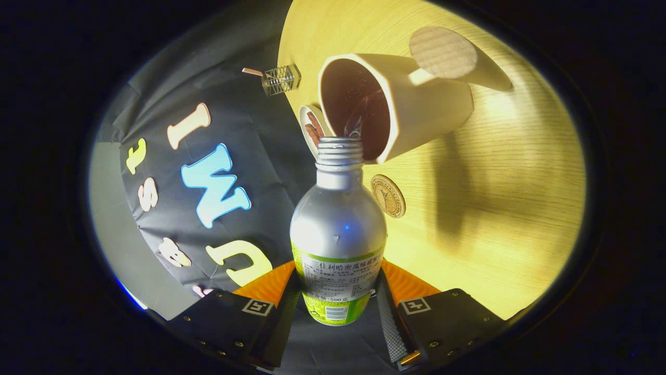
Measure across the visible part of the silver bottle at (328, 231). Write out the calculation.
True span ~ 5.8 cm
Opposite edges: (290, 238), (385, 223)
Span in pixels = sqrt((385 - 290)**2 + (238 - 223)**2) = 96 px
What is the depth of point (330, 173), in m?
0.091
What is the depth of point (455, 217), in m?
0.218
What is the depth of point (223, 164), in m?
0.613
